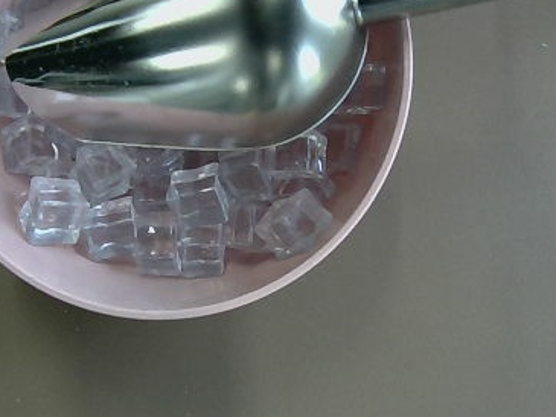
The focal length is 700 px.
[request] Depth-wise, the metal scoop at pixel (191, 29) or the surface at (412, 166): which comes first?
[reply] metal scoop at pixel (191, 29)
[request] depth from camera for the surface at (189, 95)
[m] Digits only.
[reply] 0.279
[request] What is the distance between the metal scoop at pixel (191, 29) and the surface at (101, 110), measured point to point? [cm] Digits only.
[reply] 5.4
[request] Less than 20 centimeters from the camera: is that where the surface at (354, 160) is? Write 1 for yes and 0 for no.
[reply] 0
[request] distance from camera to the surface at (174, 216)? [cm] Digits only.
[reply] 31.9
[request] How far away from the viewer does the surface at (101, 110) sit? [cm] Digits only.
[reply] 29.4
